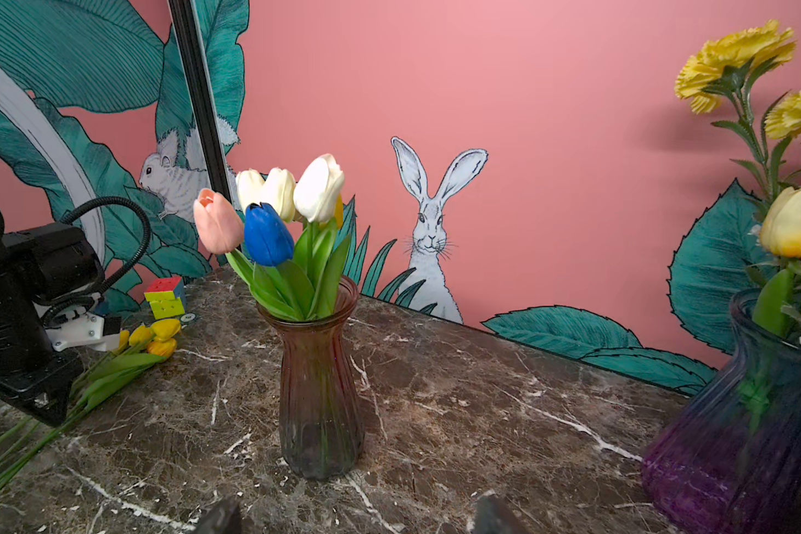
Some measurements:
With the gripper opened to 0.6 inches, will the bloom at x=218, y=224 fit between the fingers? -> no
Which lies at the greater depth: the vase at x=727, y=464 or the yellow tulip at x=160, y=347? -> yellow tulip
